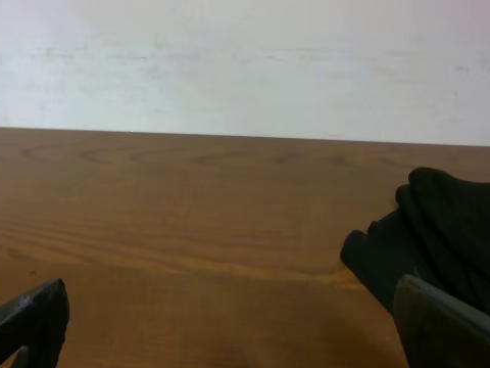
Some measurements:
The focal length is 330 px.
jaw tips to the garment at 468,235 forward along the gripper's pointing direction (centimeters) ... 17
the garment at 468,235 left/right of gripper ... right
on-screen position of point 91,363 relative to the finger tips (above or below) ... below
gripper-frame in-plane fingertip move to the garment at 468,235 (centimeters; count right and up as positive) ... (20, -9)
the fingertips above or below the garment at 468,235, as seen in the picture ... below
